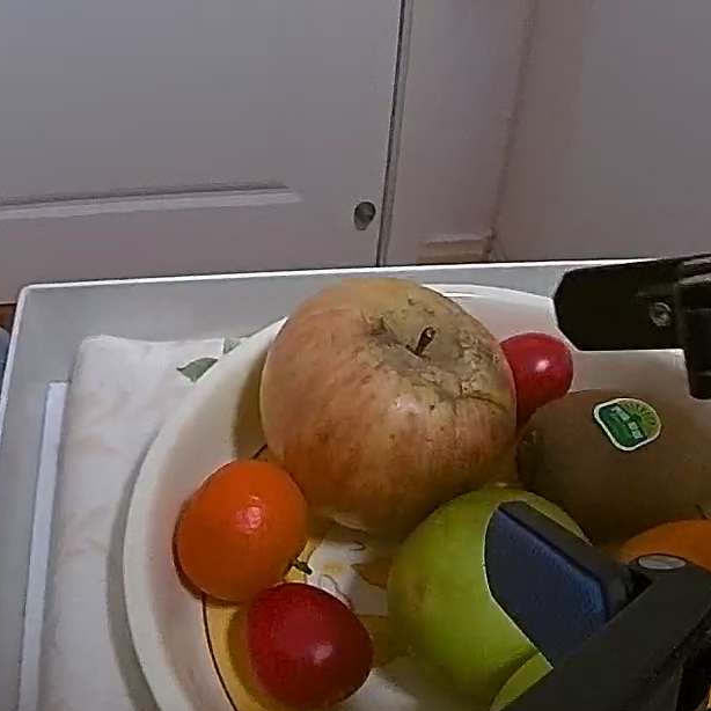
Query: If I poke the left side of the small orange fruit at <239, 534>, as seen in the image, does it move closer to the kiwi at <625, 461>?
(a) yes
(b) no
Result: (a)
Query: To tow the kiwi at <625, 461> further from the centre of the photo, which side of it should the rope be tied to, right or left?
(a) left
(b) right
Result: (b)
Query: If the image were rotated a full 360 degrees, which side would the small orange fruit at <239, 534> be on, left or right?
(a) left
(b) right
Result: (a)
